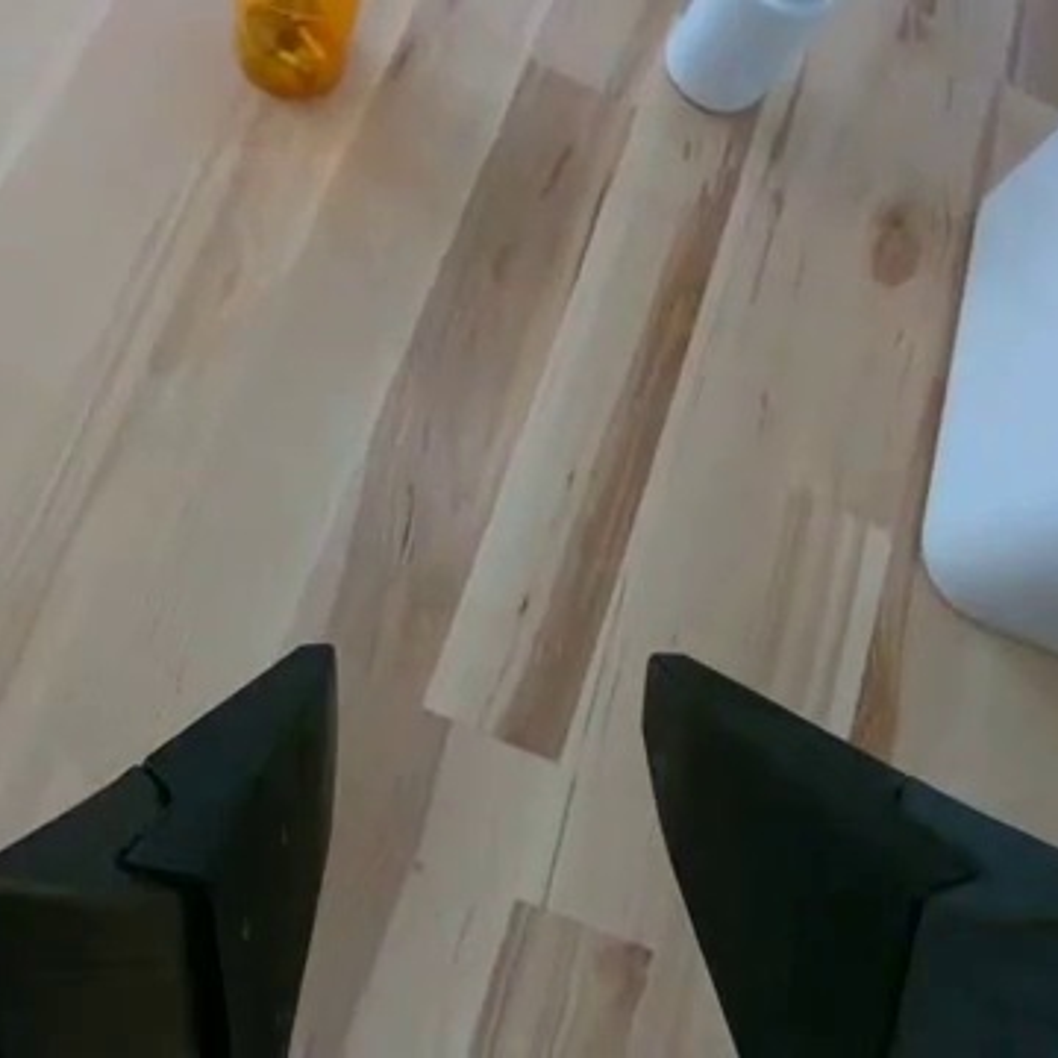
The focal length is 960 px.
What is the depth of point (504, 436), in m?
0.30
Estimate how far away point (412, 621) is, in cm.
28.4
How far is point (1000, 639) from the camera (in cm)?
32.0
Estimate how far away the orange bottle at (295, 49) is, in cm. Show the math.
Physical span ≈ 3.5 cm
Endpoints: (239, 49), (348, 49)
Apparent span = 348 - 239 = 109 px
Depth = focal length · physical span / apparent span = 960 · 3.5 / 109 = 30.8 cm
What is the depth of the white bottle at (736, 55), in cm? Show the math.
Physical span ≈ 4.5 cm
Endpoints: (668, 55), (800, 55)
Apparent span = 800 - 668 = 132 px
Depth = focal length · physical span / apparent span = 960 · 4.5 / 132 = 32.7 cm
